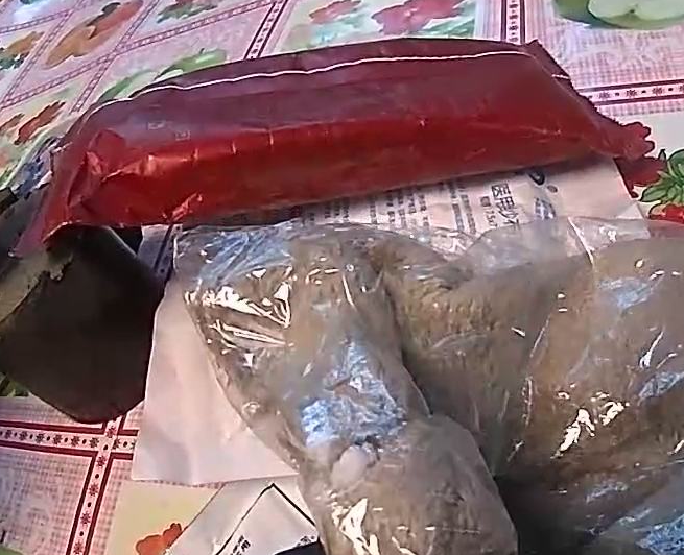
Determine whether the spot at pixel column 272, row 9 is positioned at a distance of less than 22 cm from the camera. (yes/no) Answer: no
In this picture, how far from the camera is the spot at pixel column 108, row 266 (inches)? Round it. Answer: 7 in
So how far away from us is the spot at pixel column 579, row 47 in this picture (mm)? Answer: 216 mm
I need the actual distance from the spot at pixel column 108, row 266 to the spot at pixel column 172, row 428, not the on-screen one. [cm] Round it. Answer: 5 cm
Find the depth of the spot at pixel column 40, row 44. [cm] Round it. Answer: 47 cm
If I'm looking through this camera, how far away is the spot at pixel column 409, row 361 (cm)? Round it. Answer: 12 cm
